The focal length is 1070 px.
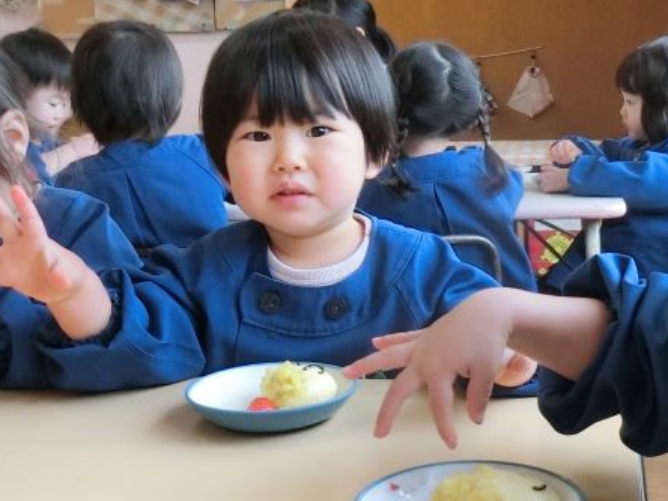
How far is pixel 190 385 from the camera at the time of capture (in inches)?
45.2

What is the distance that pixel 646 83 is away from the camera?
9.91 ft

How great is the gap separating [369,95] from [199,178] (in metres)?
1.12

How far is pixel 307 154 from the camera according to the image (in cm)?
128

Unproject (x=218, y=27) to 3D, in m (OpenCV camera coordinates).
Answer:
(-0.56, -1.11, 5.42)

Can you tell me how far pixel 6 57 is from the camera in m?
1.56

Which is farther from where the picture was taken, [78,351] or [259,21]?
[259,21]

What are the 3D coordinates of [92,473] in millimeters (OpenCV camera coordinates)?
(-205, 191, 950)

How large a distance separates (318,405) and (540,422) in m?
0.21

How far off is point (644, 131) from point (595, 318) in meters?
2.28

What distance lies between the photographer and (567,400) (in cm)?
92

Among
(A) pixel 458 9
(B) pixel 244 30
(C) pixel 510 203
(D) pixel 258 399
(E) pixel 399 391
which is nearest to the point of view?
(E) pixel 399 391

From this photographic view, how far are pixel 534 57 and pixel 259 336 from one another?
4113 millimetres

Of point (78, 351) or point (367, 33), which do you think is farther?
point (367, 33)

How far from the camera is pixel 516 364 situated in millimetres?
1001

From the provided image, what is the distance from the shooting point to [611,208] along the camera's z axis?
2.50 metres

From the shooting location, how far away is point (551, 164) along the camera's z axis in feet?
10.1

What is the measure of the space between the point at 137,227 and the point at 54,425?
138 cm

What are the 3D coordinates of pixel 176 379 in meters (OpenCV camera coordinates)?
(-0.17, 0.14, 1.21)

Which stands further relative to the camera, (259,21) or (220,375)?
(259,21)

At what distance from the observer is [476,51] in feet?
17.1

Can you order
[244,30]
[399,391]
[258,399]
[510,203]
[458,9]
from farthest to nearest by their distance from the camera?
[458,9] → [510,203] → [244,30] → [258,399] → [399,391]

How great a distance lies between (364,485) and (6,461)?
0.34 metres
